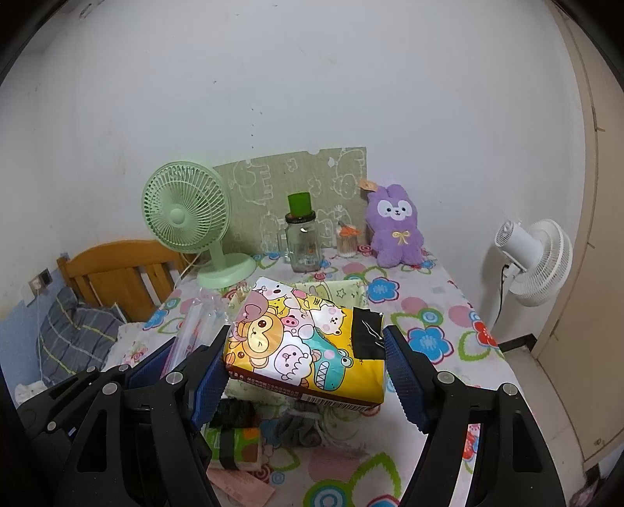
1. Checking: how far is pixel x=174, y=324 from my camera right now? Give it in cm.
Somewhere near 45.3 centimetres.
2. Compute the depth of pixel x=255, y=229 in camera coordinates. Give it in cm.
Estimated at 69.1 centimetres.
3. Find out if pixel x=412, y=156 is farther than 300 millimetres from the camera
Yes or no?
Yes
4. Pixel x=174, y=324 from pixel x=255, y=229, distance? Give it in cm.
I'd say 36.0 centimetres.
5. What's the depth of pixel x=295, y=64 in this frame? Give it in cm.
Looks like 45.9 centimetres.
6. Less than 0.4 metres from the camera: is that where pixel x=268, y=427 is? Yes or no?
Yes
